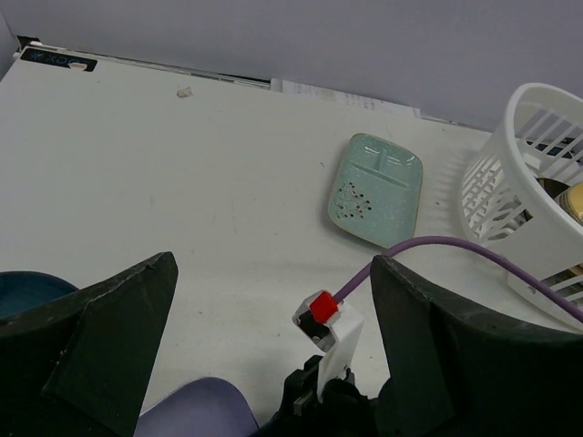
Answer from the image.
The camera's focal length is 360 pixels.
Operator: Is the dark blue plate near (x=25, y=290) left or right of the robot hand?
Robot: Left
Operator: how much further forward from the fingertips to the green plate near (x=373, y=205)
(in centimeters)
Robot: Roughly 29.0cm
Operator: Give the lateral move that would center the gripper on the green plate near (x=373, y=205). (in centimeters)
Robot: Right 14.1cm
